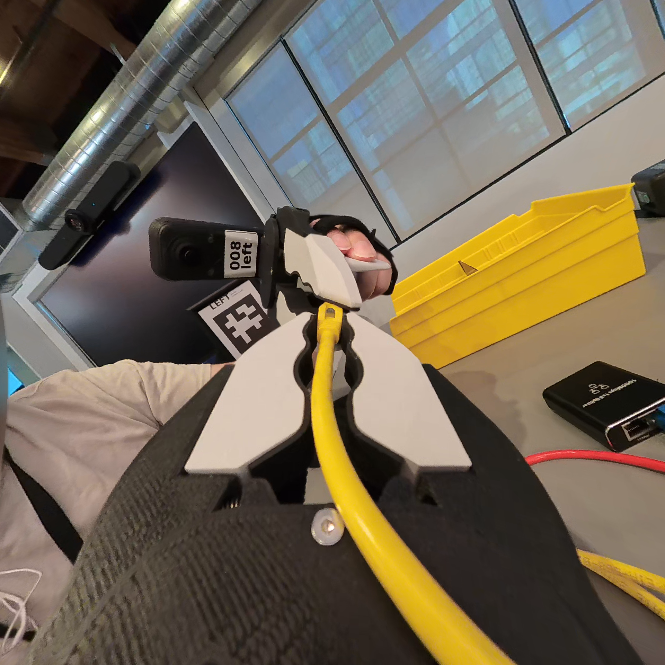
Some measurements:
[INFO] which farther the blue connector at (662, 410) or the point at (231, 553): The blue connector at (662, 410)
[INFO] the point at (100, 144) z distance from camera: 222.8 centimetres
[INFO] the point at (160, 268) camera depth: 20.1 centimetres
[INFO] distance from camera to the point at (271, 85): 254.3 centimetres
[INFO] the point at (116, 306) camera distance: 176.3 centimetres
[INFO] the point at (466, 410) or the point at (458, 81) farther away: The point at (458, 81)
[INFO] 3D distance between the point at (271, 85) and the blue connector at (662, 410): 339.0 centimetres
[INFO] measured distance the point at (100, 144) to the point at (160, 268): 303.8 centimetres
